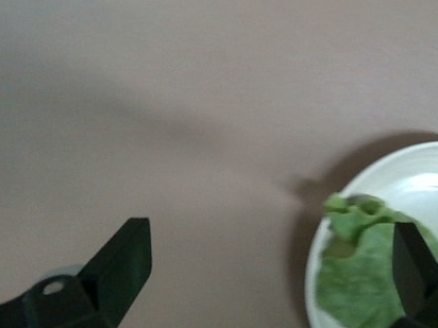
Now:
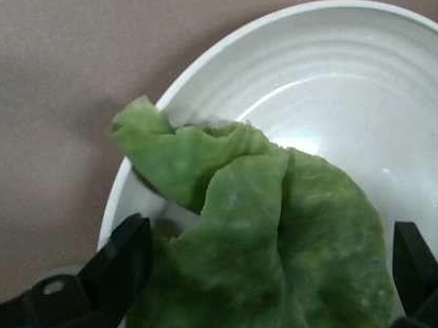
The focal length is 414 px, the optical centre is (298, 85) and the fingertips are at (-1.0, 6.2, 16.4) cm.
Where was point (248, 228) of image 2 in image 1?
[377, 257]
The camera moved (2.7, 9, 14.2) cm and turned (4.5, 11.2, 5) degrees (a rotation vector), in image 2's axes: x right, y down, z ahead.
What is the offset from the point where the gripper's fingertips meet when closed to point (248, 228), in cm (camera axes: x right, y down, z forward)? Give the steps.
In image 1: (377, 257)
Lens distortion: small
With the camera's turn undone = (377, 257) rotated by (-4.5, -11.2, -5) degrees = (313, 288)
Disparity in x = 313 − 248 = 65 px
Pixels from centre = 313 − 298 = 15 px
Depth = (focal length × move right − pixels from centre × move ahead) / disparity = (414 × 2.7 − 15 × 14.2) / 65 = (1117.8 − 213) / 65 = 904.8 / 65 = 13.9 cm
Right of the camera = (x − centre x) × depth / focal length = (248 − 298) × 13.9 / 414 = -1.7 cm
Down from the camera = (y − centre y) × depth / focal length = (228 − 85) × 13.9 / 414 = 4.8 cm
From the fingertips = (right, down, depth) − fingertips = (-1.7, 4.8, 13.9) − (-1.0, 6.2, 16.4) = (-0.7, -1.4, -2.5) cm
Is that point where the fingertips would close? maybe
